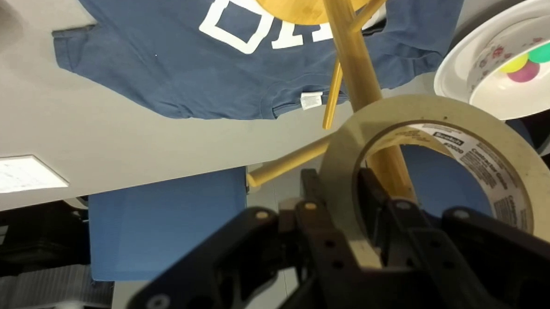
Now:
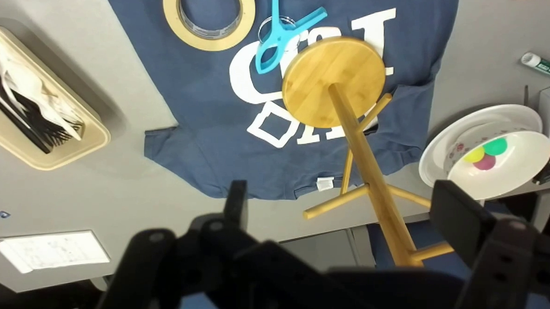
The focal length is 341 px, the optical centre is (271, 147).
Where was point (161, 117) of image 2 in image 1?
[68, 10]
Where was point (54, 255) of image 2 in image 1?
[0, 181]
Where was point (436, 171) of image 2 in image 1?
[456, 84]
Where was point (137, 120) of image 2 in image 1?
[35, 14]
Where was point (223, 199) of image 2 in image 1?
[183, 119]
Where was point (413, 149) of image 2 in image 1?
[430, 55]
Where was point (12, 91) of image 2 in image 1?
out of view
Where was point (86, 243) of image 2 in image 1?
[33, 169]
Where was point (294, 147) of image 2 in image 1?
[269, 53]
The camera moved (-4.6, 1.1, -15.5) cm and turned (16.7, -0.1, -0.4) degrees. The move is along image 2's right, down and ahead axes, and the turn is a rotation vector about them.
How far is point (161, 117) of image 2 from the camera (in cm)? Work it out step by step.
Match in image 1: (68, 10)
Lens distortion: small
Without the rotation = (68, 10) rotated by (-16.7, 0.1, 0.4) degrees = (83, 115)
Shift in x = 83 - 161 = -78 px
Pixels from centre = 83 - 271 = -188 px
Depth = (focal length * move right - pixels from centre * move ahead) / shift = (341 * (-4.6) - (-188) * (-15.5)) / (-78) = (-1568.6 - 2914) / (-78) = -4482.6 / (-78) = 57.5 cm
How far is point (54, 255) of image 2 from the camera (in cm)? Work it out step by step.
Match in image 1: (0, 181)
Lens distortion: small
Without the rotation = (0, 181) rotated by (-16.7, 0.1, 0.4) degrees = (-20, 285)
Shift in x = -20 - 54 = -74 px
Pixels from centre = -20 - 271 = -291 px
Depth = (focal length * move right - pixels from centre * move ahead) / shift = (341 * (-4.6) - (-291) * (-15.5)) / (-74) = (-1568.6 - 4510.5) / (-74) = -6079.1 / (-74) = 82.2 cm
